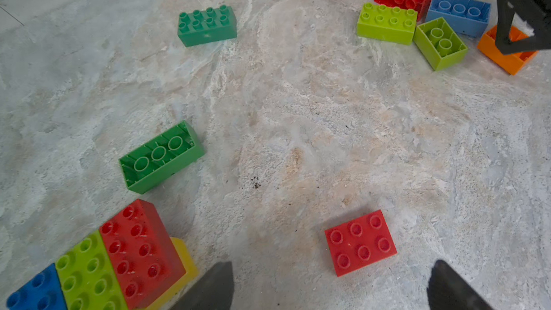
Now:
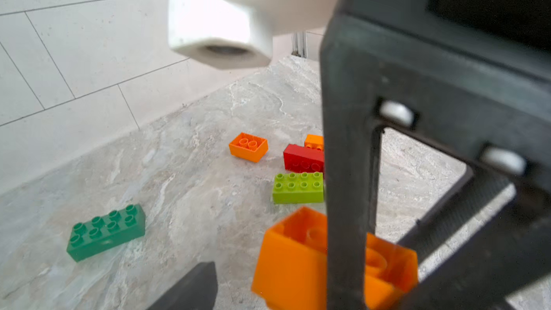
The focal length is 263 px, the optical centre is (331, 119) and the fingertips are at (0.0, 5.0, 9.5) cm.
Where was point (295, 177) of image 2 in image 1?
[385, 11]
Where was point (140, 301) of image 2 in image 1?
[237, 90]
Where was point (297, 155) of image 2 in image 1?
out of view
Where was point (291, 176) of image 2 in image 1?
[381, 8]
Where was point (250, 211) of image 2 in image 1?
[332, 38]
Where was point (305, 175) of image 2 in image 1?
[397, 11]
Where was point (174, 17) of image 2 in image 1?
out of view
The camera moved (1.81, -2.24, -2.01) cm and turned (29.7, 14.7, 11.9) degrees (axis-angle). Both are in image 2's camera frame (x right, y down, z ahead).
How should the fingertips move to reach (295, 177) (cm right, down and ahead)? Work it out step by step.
Match in image 1: (385, 11)
Lens distortion: small, but non-square pixels can throw off triangulation
Depth ≈ 32.9 cm
Right of the camera ≈ -4.5 cm
Down from the camera ≈ 6.8 cm
From the fingertips = (right, down, depth) − fingertips = (-4.5, 6.8, 32.9) − (0.0, 5.0, 9.5) = (-4.5, 1.8, 23.4) cm
Would closing now pinch that exact spot? no
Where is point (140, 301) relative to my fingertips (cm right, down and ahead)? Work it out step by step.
Match in image 1: (237, 90)
Lens distortion: small, but non-square pixels can throw off triangulation
Depth ≈ 24.0 cm
Right of the camera ≈ -17.4 cm
Down from the camera ≈ 15.6 cm
From the fingertips = (right, down, depth) − fingertips = (-17.4, 15.6, 24.0) − (0.0, 5.0, 9.5) = (-17.4, 10.6, 14.5) cm
Would closing now pinch that exact spot? no
